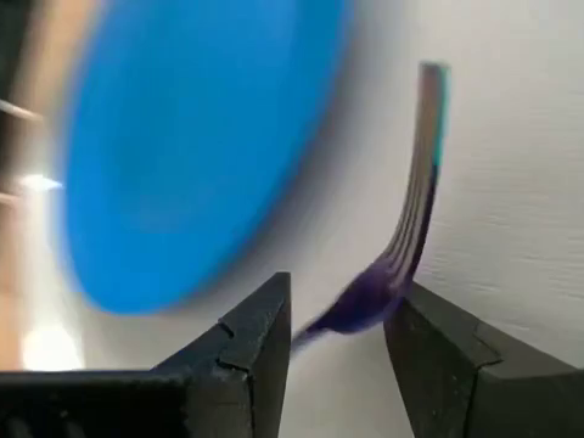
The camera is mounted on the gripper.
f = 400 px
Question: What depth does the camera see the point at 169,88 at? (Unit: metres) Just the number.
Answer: 0.21

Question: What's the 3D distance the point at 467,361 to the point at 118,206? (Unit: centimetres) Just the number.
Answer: 21

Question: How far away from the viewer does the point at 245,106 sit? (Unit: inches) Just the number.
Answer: 6

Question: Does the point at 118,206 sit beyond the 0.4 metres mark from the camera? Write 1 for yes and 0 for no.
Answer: 0

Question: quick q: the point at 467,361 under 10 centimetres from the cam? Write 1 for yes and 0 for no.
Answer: 1

